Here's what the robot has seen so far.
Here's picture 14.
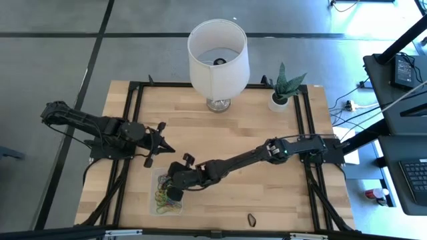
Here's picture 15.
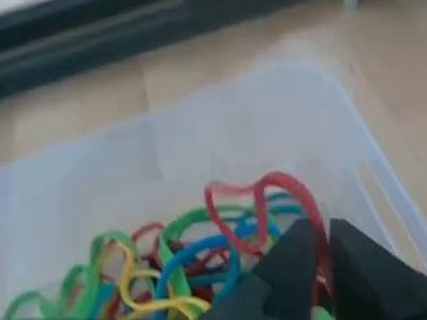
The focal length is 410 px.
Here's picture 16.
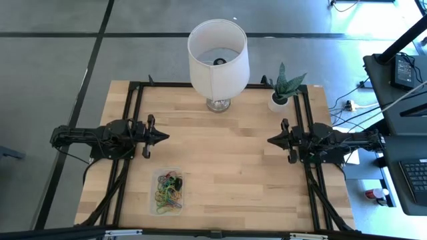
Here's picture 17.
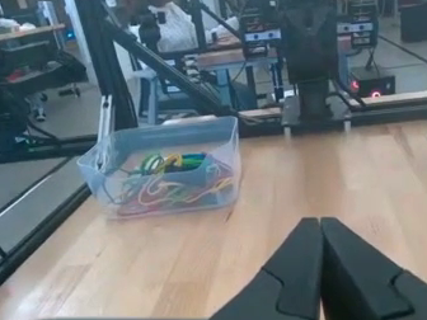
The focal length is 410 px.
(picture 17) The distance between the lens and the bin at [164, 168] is fifty-five centimetres.
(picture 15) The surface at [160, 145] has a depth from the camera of twenty-six centimetres.
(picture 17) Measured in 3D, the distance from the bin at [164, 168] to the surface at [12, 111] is forty-six centimetres.
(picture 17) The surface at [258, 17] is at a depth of fifty-six centimetres.
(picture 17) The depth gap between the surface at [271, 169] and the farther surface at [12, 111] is twenty-four centimetres.
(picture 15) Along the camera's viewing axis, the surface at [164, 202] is twenty-four centimetres out.
